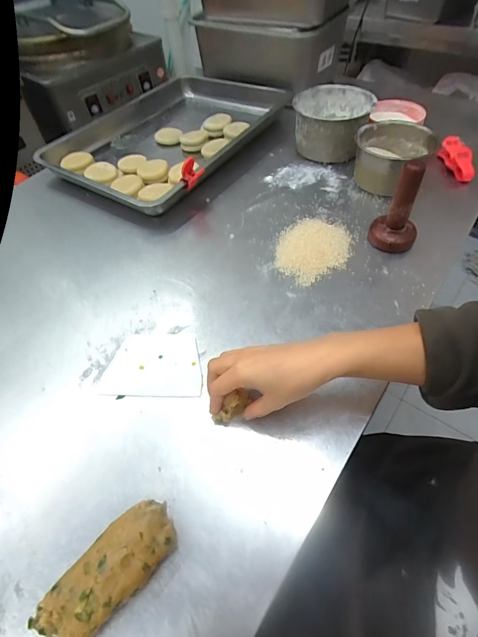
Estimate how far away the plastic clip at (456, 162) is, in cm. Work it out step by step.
Opposite edges: (443, 140), (473, 177)
Real size ≈ 8.8 cm
Apparent size = √((473 − 443)² + (177 − 140)²) = 48 px
Focal length ≈ 350 px
Depth = focal length × real size / apparent size = 350 × 8.8 / 48 = 64.2 cm
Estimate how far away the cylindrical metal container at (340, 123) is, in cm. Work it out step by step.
Opposite edges: (292, 102), (377, 102)
Real size ≈ 16.7 cm
Apparent size = 377 − 292 = 85 px
Depth = focal length × real size / apparent size = 350 × 16.7 / 85 = 68.8 cm
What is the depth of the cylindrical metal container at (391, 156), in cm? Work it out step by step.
Opposite edges: (355, 152), (437, 152)
Real size ≈ 14.4 cm
Apparent size = 437 − 355 = 82 px
Depth = focal length × real size / apparent size = 350 × 14.4 / 82 = 61.5 cm
